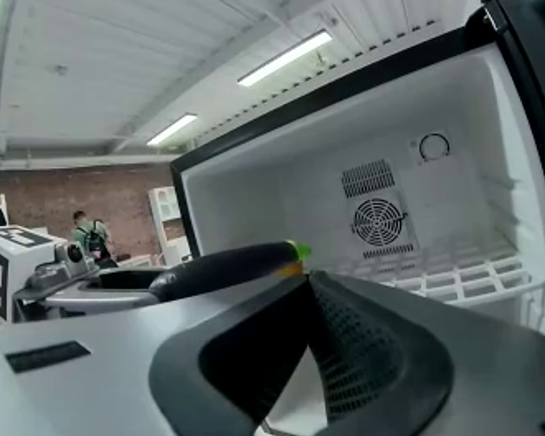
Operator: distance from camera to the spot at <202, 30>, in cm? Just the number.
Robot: 192.0
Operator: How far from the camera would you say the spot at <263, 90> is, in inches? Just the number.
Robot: 132.8
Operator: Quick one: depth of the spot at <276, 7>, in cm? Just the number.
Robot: 177.6
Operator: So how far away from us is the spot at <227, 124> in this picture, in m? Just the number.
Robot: 4.399
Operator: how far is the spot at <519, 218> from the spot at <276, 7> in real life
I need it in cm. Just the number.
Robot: 252.7
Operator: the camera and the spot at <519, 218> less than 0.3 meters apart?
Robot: yes
